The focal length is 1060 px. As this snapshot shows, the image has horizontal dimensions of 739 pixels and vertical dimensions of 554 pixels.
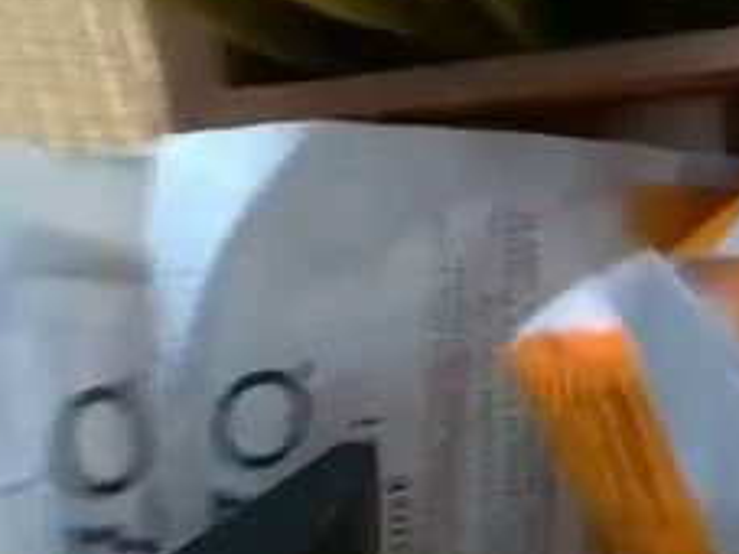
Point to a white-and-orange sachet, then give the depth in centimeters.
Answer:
(714, 483), 9.0 centimeters

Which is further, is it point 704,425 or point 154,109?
point 154,109

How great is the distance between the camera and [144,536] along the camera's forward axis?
0.097 meters

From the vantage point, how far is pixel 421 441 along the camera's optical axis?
105 millimetres

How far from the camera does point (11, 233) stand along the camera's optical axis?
9.0 centimetres

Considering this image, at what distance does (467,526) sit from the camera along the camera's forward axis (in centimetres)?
10.8

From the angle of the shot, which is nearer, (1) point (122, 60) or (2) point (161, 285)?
(2) point (161, 285)

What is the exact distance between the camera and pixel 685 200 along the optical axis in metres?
0.115

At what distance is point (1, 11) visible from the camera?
6.76 inches

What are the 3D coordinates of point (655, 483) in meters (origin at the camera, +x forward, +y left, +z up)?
(0.092, -0.026, -0.019)

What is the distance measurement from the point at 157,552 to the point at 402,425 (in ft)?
0.082

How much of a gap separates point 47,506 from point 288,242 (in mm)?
30

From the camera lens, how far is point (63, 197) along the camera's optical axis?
9.2 centimetres

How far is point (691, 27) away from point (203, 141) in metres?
0.050

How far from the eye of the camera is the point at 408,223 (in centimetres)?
10.0

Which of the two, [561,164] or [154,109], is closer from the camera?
[561,164]

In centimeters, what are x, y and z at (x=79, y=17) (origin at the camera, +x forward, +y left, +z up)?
(16.9, 4.3, 3.9)
